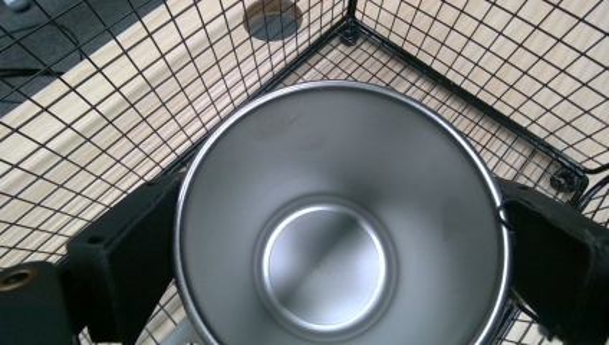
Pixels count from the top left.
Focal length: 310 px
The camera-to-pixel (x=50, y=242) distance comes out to 18.7 centimeters.
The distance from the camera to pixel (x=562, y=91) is 22.5 centimeters.
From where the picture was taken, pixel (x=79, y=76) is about 23.5 centimeters away.
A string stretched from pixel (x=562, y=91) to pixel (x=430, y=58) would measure 9.6 centimeters.
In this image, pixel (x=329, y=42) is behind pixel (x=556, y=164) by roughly 4.1 centimeters.
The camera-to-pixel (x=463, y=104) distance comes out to 22.2 centimeters.
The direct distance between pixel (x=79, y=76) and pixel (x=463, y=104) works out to 28.6 centimeters.
